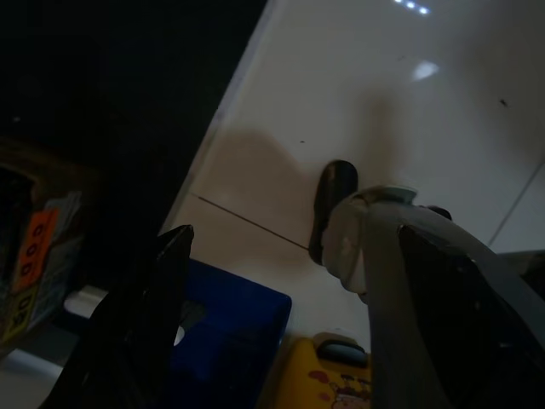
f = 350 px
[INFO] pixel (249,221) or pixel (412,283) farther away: Pixel (249,221).
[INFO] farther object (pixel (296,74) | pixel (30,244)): Pixel (296,74).
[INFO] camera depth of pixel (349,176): 61.3 centimetres.
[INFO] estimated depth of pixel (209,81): 60.4 centimetres.
